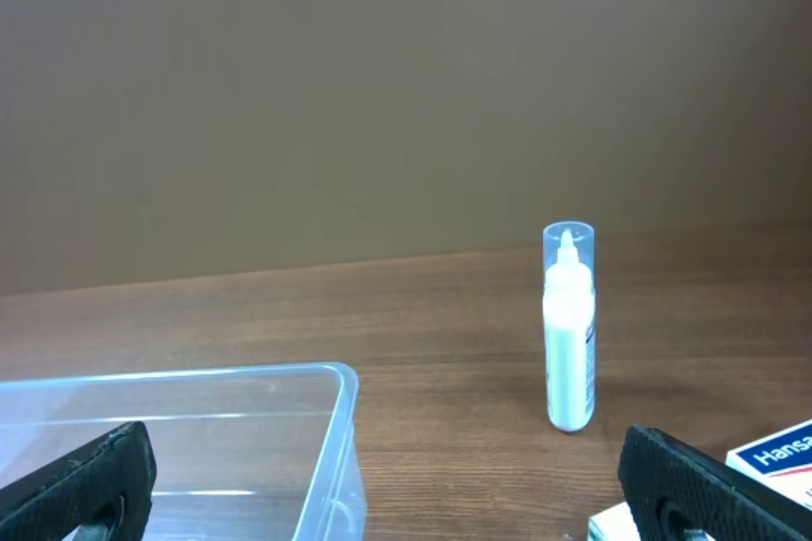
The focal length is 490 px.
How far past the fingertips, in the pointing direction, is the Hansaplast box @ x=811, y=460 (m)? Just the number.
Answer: 0.110
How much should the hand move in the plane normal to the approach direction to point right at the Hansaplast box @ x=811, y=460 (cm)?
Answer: 20.5 right, then 11.6 down
